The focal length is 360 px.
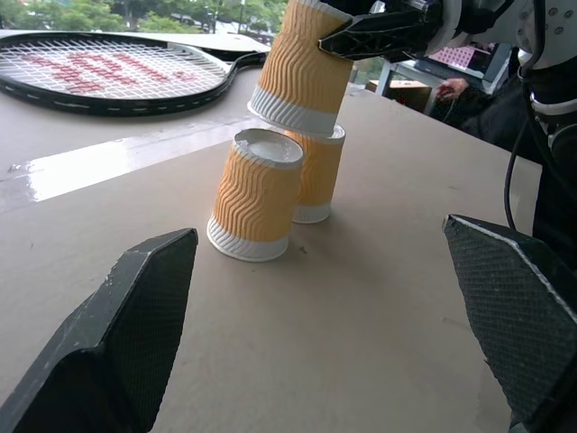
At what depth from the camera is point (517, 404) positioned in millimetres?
66

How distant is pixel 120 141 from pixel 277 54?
0.665 ft

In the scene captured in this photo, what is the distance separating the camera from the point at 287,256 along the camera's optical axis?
0.28 metres

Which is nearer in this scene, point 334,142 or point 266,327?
point 266,327

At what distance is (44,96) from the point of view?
1.242 ft

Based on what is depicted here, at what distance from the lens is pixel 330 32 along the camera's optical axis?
0.795 ft

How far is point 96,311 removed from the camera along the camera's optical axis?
62 millimetres

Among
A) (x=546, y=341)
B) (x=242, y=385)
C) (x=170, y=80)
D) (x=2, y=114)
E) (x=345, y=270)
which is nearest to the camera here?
(x=546, y=341)

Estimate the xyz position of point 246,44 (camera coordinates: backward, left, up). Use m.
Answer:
(-0.782, 0.095, 0.386)

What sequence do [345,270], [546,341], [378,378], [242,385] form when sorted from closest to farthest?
[546,341] → [242,385] → [378,378] → [345,270]

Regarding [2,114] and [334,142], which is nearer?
[334,142]

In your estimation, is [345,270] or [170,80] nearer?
[345,270]

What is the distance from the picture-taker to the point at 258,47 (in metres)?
0.78

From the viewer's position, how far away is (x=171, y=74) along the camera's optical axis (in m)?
0.53

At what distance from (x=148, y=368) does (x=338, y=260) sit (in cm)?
23.6

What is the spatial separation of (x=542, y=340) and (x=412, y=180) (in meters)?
0.43

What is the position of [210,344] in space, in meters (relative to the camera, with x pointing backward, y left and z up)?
(-0.201, 0.044, -0.071)

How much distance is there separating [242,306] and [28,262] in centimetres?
13.2

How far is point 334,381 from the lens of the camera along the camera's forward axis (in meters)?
0.20

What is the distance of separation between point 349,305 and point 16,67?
0.47m

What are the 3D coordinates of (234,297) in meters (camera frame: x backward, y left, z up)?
(-0.235, 0.036, -0.051)

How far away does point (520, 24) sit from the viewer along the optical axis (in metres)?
0.28

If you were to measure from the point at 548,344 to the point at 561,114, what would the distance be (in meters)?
0.35
